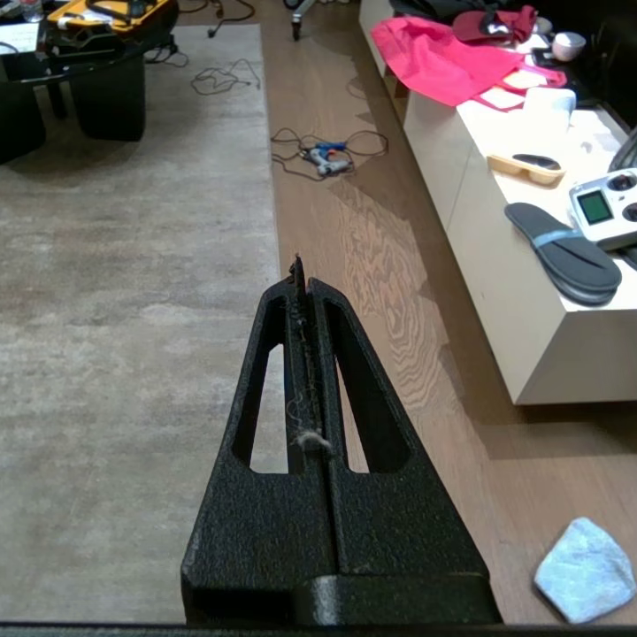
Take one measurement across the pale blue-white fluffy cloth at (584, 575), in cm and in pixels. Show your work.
True span ≈ 15.9 cm
Edges: (554, 603), (617, 545)
Span in pixels = √((617 − 554)² + (603 − 545)²) = 86 px
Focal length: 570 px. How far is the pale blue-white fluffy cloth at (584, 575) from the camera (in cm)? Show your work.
Depth = focal length × true span / span in pixels = 570 × 15.9 / 86 = 105.4 cm
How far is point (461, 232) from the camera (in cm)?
146.4
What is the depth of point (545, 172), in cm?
120.1
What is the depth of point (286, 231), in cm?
175.5
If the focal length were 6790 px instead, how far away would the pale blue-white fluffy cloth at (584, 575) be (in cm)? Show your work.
Depth = focal length × true span / span in pixels = 6790 × 15.9 / 86 = 1255.4 cm
